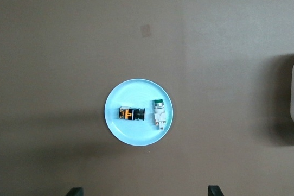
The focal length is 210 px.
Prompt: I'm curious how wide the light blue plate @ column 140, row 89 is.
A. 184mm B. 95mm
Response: A.

